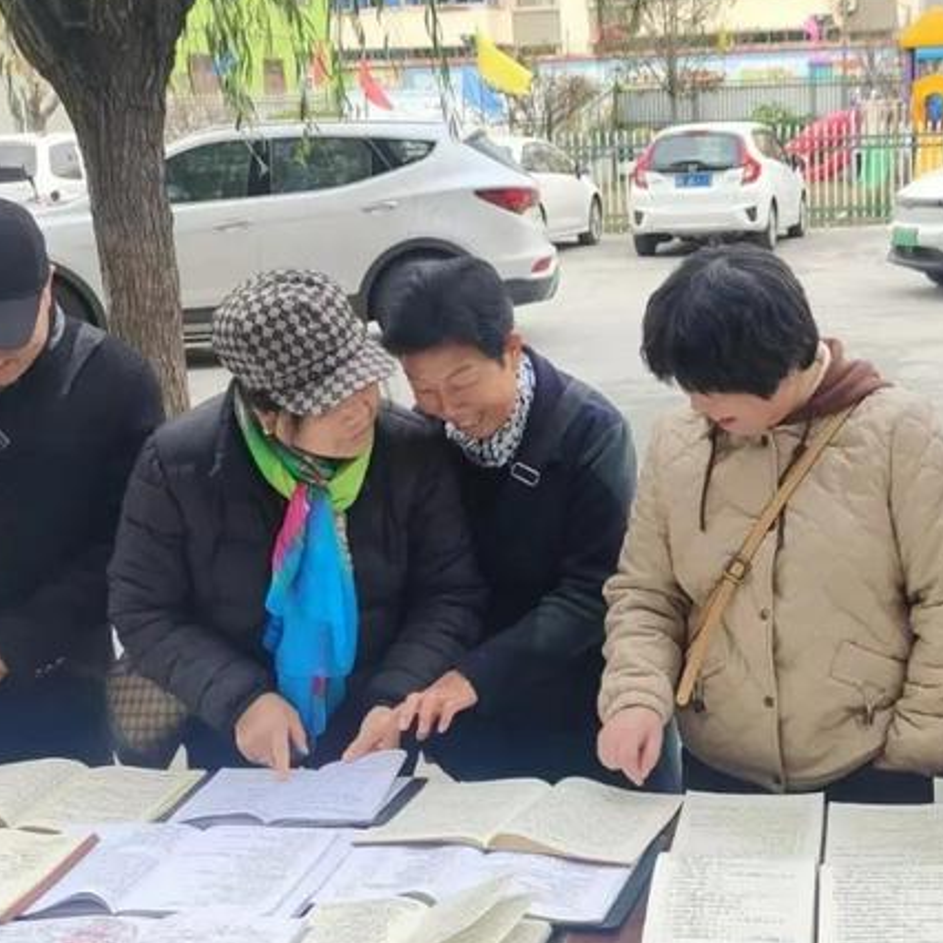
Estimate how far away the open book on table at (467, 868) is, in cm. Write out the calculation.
Endpoints: (334, 870), (637, 897)
Physical size ~ 35.5 cm
Size in the image = sqrt((637 - 334)**2 + (897 - 870)**2) = 304 px
Focal length ~ 1640 px
Distance = focal length * physical size / size in the image = 1640 * 35.5 / 304 = 191.5 cm
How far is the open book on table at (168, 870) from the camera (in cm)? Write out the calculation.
Endpoints: (27, 912), (350, 833)
Physical size ~ 39.7 cm
Size in the image = sqrt((350 - 27)**2 + (912 - 833)**2) = 333 px
Distance = focal length * physical size / size in the image = 1640 * 39.7 / 333 = 195.5 cm
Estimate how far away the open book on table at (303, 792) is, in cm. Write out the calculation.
Endpoints: (177, 810), (404, 785)
Physical size ~ 30.1 cm
Size in the image = sqrt((404 - 177)**2 + (810 - 785)**2) = 228 px
Distance = focal length * physical size / size in the image = 1640 * 30.1 / 228 = 216.5 cm
